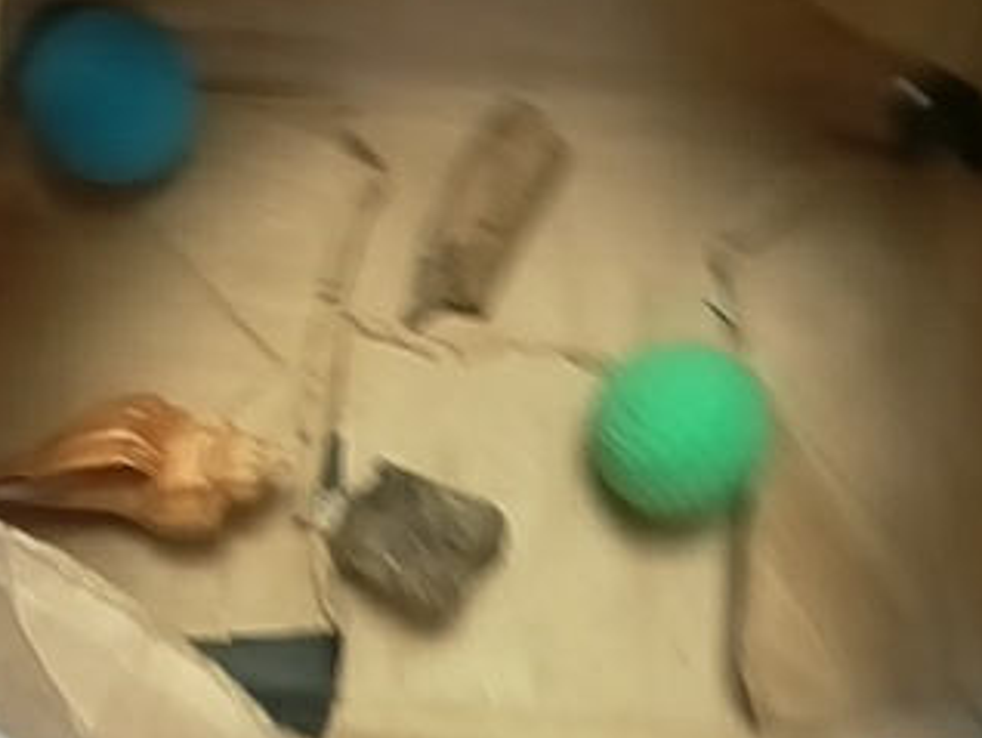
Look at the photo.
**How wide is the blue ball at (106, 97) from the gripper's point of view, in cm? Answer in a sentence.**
The true width of the blue ball at (106, 97) is 4.3 cm.

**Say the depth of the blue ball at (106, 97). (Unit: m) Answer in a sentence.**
Looking through the camera, the blue ball at (106, 97) is about 0.232 m away.

